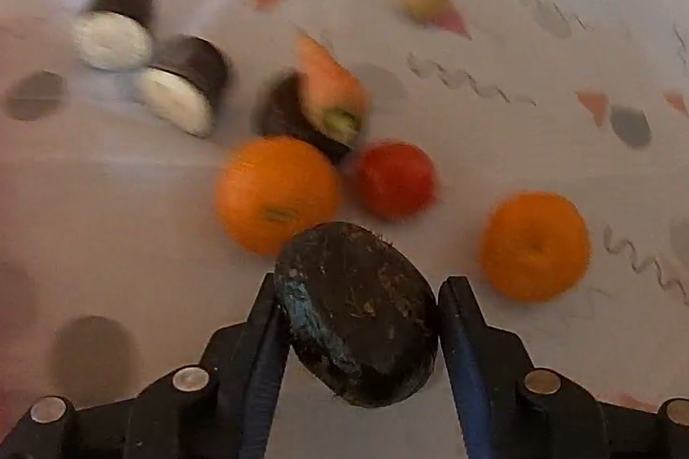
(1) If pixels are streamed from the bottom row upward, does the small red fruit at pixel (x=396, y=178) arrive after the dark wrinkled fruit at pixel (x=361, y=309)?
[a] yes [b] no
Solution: a
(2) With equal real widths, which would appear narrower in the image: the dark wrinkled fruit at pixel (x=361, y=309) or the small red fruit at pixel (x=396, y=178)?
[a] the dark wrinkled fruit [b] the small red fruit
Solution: b
